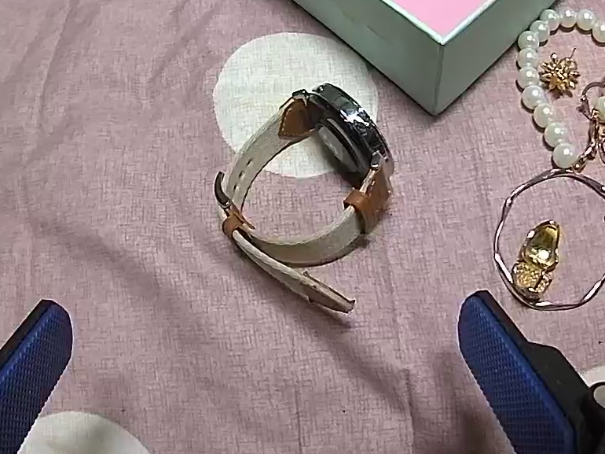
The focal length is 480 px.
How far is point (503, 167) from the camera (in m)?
0.167
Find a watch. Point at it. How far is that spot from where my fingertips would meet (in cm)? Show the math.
Where the fingertips would meet: pixel (265, 287), depth ~ 13.1 cm
Watch: pixel (325, 112), depth ~ 16.1 cm
Forward = object depth - fingertip depth = 16.1 - 13.1 = 3.0 cm
Right of the fingertips ~ 2.0 cm
Down from the fingertips ~ -5.1 cm
Total distance = sqrt(forward**2 + right**2 + down**2) = sqrt(3.0**2 + 2.0**2 + (-5.1)**2) = 6.2 cm
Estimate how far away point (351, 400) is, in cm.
14.6
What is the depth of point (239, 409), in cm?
15.1
